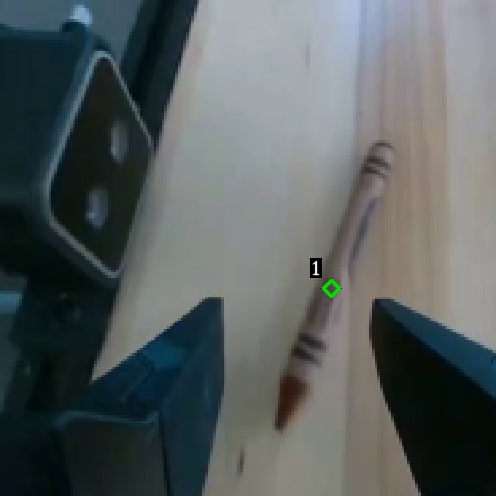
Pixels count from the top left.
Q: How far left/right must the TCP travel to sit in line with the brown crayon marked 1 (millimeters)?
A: Right 8mm.
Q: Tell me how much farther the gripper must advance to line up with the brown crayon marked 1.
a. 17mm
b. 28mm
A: a. 17mm
